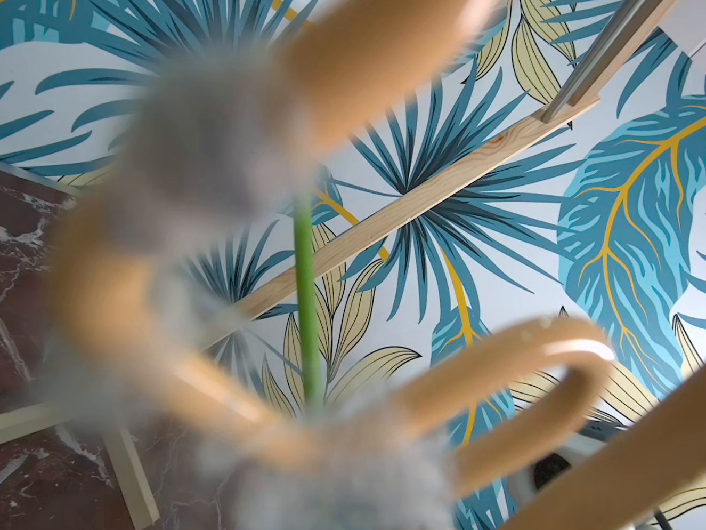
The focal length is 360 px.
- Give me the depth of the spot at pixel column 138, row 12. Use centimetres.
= 42.3
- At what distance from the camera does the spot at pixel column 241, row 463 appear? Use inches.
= 3.0
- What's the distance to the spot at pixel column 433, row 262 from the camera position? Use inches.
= 25.7
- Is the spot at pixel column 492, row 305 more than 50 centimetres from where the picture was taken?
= yes
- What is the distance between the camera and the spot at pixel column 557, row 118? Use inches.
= 13.2
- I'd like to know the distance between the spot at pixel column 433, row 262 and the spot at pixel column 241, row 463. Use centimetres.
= 60.1
